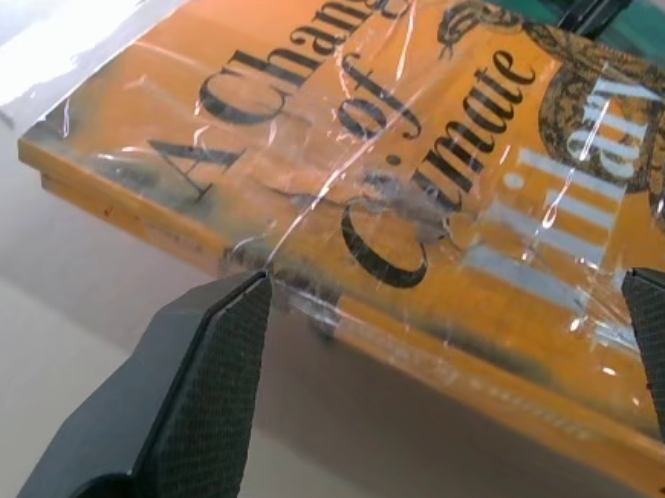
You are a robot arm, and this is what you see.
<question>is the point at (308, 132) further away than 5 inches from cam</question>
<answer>yes</answer>
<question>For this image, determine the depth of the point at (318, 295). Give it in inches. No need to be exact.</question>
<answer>The camera is 5 inches from the point at (318, 295).</answer>
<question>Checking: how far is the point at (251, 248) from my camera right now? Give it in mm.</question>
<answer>137 millimetres, roughly.</answer>
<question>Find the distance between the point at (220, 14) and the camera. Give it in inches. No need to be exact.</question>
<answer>Close to 7 inches.</answer>
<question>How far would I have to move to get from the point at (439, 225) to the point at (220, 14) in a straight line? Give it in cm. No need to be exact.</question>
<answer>The distance is about 10 centimetres.</answer>
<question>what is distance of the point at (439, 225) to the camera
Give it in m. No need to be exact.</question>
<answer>Maybe 0.14 metres.</answer>
